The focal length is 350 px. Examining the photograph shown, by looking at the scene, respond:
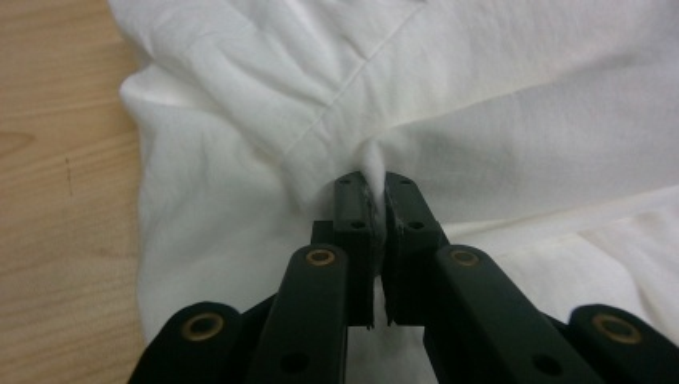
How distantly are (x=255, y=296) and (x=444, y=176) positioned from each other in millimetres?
65

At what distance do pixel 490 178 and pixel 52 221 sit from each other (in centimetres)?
14.0

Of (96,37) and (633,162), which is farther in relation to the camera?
(96,37)

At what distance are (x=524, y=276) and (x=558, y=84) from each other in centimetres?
7.9

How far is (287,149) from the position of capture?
0.343ft

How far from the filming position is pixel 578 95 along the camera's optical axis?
0.13 meters

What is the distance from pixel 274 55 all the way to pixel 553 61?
0.356 feet

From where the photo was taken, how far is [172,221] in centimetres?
9.3

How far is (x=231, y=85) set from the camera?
0.363 ft

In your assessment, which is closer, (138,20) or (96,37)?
(138,20)

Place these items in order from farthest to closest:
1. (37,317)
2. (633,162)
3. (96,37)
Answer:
(96,37) → (633,162) → (37,317)

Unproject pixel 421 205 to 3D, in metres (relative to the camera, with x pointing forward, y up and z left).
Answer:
(0.086, -0.003, -0.020)

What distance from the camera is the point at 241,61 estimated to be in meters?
0.12

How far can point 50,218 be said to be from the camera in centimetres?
11.1

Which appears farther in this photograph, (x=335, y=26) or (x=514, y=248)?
(x=335, y=26)

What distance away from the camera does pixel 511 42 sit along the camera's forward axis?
5.40 inches

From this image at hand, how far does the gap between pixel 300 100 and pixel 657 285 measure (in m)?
0.12

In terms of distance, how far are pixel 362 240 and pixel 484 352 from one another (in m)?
0.03

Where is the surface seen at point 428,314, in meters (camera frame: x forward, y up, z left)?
(0.076, -0.027, -0.020)

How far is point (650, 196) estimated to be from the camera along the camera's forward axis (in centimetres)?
11.7

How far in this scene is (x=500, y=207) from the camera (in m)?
0.11

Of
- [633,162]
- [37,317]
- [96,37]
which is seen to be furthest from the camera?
[96,37]

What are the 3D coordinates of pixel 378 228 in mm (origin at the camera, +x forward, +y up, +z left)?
(91, -9, -10)
